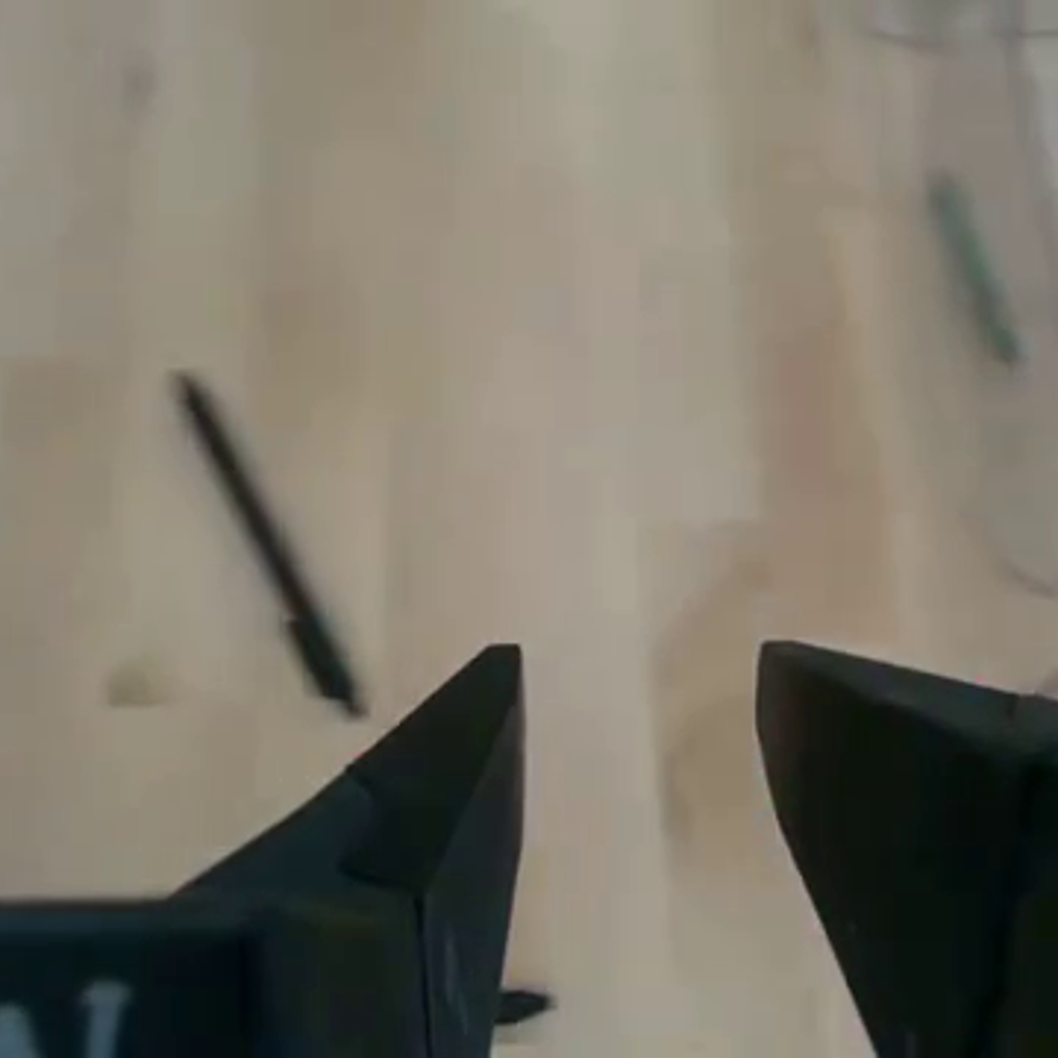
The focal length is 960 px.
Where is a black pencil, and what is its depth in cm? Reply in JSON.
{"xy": [318, 656], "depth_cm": 33.4}
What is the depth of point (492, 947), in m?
0.080
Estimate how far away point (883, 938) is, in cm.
7.8
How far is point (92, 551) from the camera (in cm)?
33.9
